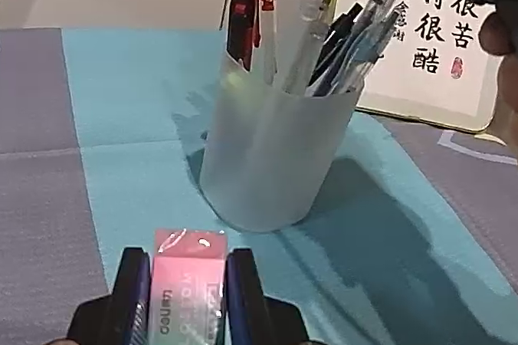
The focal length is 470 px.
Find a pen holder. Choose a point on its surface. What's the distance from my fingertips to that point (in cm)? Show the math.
Where the fingertips would meet: pixel (192, 267), depth ≈ 13.1 cm
Pen holder: pixel (273, 144), depth ≈ 22.9 cm
Forward = object depth - fingertip depth = 22.9 - 13.1 = 9.8 cm
Right of the fingertips ≈ 4.0 cm
Down from the fingertips ≈ -3.5 cm
Total distance = √(forward² + right² + down²) = √(9.8² + 4.0² + (-3.5)²) = 11.1 cm
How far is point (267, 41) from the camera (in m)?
0.208
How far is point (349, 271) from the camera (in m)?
0.253
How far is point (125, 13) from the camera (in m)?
0.661
